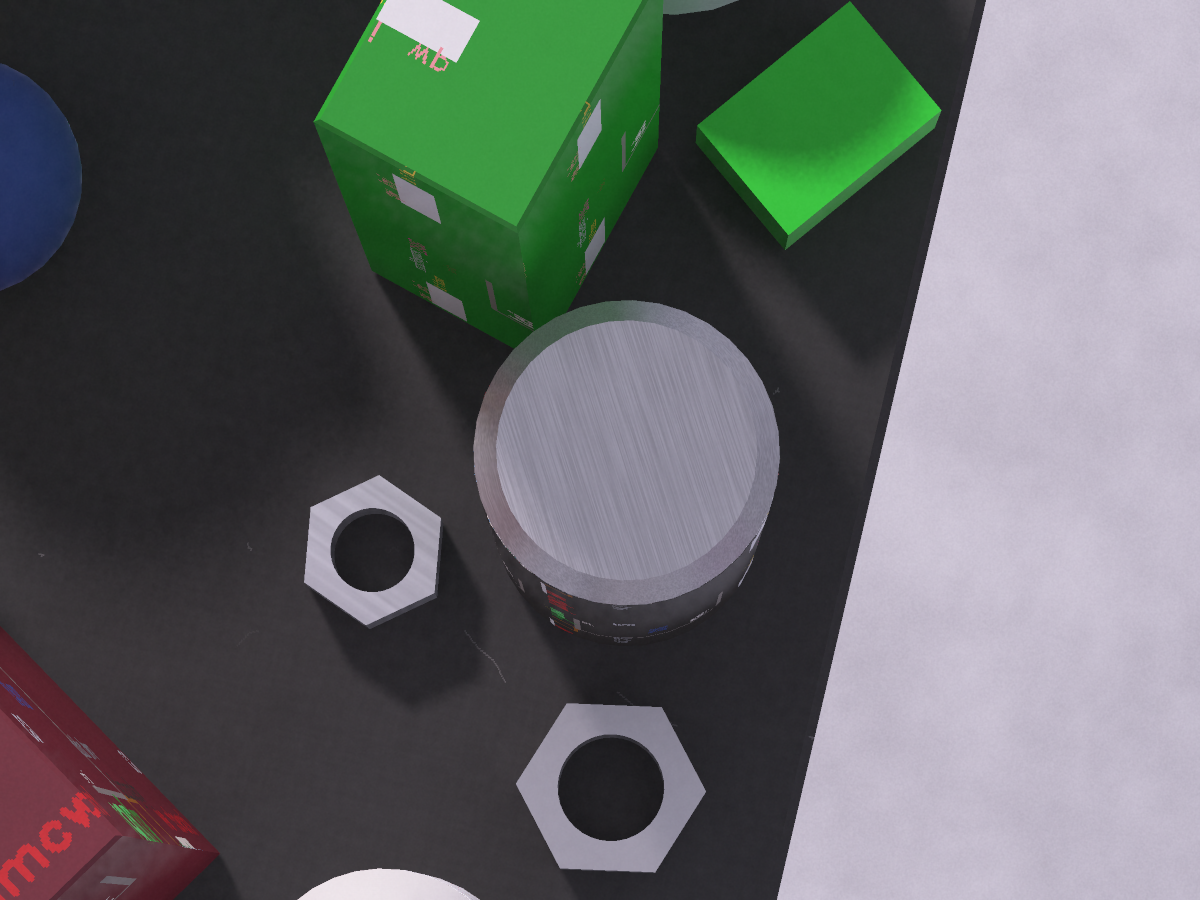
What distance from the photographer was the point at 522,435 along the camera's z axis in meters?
0.864

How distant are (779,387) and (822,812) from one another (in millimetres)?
626

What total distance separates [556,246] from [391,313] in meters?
0.110

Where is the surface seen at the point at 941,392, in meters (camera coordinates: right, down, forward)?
(0.110, -0.019, 1.623)

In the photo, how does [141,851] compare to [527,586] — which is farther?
[527,586]

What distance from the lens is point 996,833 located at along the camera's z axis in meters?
1.610

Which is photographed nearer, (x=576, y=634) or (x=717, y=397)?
(x=717, y=397)

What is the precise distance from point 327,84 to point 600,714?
0.457 ft

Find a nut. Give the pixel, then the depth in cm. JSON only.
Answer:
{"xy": [351, 509], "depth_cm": 98.4}

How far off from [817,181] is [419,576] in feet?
0.360

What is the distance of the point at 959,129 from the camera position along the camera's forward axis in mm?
1631

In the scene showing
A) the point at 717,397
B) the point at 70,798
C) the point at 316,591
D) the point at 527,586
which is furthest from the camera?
the point at 316,591

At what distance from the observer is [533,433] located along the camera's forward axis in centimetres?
86.4

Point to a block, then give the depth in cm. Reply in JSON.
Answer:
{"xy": [817, 125], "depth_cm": 98.2}

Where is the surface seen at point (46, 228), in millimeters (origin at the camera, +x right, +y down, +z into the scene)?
(-107, -43, 970)

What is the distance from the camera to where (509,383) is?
2.840ft

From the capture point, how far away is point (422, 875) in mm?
897

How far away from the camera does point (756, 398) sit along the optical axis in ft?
2.841

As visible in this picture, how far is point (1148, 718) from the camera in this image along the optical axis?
1.613 metres
